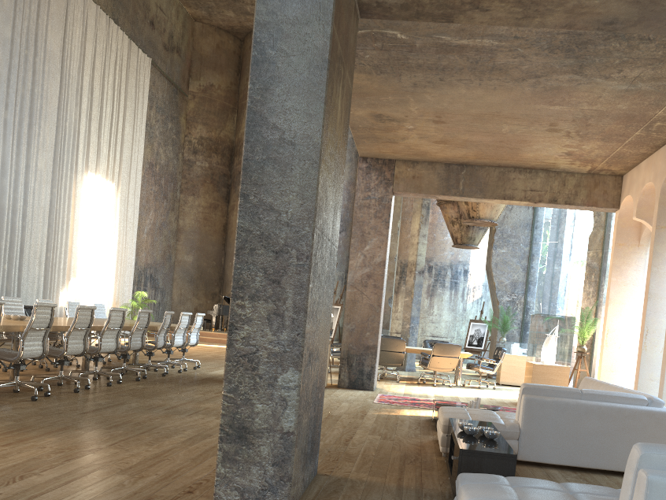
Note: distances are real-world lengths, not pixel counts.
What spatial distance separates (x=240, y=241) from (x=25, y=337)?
419 cm

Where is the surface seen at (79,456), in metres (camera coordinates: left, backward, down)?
(1.79, -4.77, 1.45)

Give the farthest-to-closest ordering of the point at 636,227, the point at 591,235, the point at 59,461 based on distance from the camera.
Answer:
1. the point at 591,235
2. the point at 636,227
3. the point at 59,461

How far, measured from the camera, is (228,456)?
384 centimetres

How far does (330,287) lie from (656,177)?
662cm

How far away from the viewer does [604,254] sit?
22.1 metres

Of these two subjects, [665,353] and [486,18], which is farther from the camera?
[665,353]

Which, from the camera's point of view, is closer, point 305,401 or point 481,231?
point 305,401

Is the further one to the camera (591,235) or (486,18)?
(591,235)

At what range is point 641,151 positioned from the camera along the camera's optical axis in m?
9.81

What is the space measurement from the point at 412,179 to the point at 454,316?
13820 millimetres

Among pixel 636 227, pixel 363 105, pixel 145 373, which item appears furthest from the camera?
pixel 636 227

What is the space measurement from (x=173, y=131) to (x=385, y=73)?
61.6 ft

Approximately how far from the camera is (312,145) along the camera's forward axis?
398cm

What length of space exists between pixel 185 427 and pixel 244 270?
296 centimetres

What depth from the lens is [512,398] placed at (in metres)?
12.5

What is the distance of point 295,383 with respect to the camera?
384cm

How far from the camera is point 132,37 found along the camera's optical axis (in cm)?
2188

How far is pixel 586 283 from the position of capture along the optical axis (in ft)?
50.6

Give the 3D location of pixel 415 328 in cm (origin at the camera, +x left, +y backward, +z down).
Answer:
(-210, -1748, 200)

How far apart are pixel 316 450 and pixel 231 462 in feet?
3.42

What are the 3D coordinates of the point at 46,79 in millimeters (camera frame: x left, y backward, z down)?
(6603, -16966, -3854)

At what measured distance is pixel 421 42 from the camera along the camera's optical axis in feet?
23.0
